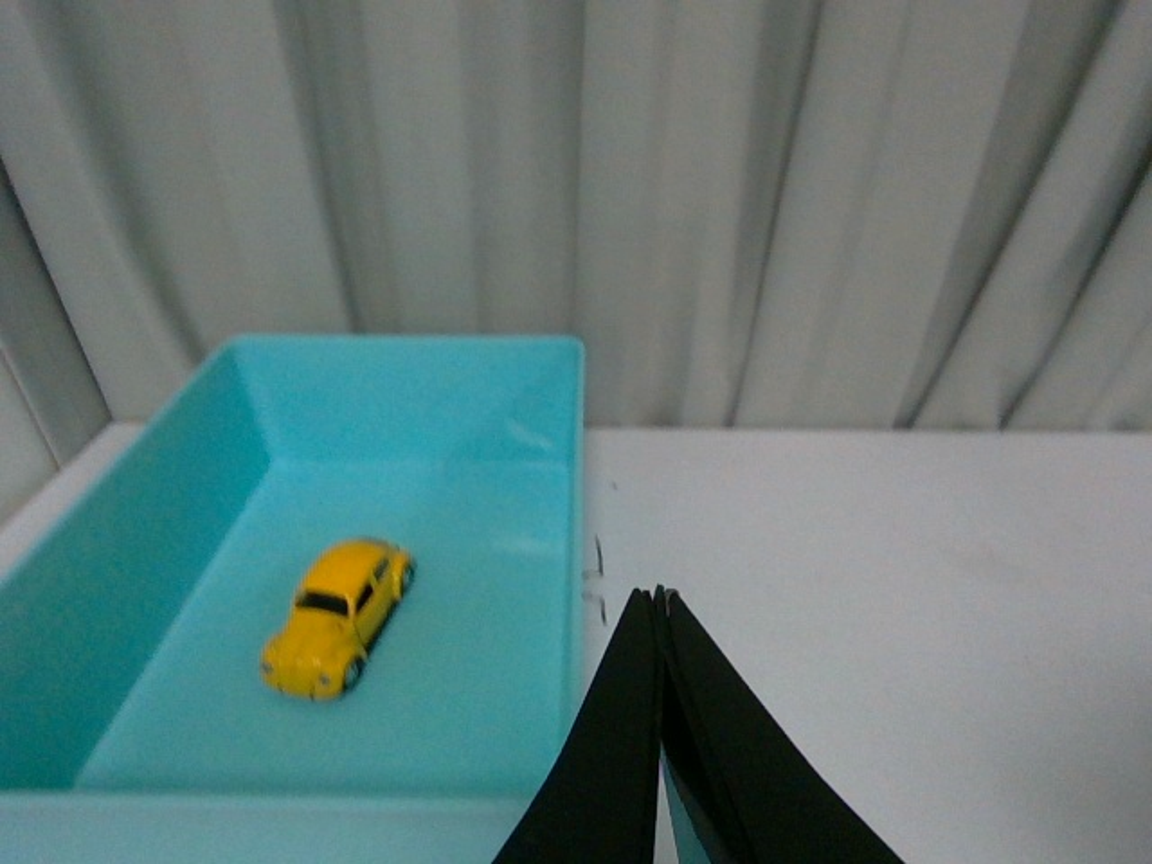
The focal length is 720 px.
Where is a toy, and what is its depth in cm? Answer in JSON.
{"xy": [353, 585], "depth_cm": 37.6}
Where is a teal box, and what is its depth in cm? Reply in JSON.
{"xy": [150, 747], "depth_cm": 34.6}
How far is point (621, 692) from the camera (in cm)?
7.6
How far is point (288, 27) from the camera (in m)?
0.41
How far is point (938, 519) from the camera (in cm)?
50.1
